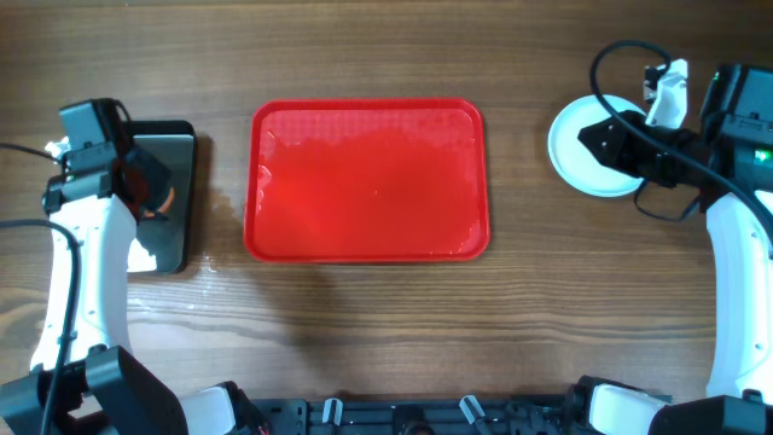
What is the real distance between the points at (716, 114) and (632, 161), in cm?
10.4
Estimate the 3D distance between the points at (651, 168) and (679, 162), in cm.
3.6
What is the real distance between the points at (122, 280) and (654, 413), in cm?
51.1
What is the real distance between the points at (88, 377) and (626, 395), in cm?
53.4
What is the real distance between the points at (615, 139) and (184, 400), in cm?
55.9
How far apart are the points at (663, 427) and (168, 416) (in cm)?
41.6
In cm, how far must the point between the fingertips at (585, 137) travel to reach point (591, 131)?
2.3
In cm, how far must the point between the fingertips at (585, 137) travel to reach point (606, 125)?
5.2
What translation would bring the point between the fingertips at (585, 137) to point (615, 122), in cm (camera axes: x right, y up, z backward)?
1.2, 0.8, 6.7
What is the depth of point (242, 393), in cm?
71.7
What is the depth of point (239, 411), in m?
0.699
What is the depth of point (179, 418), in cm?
47.4
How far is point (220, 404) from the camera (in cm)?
65.7
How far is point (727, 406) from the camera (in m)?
0.388
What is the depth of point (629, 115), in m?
0.615
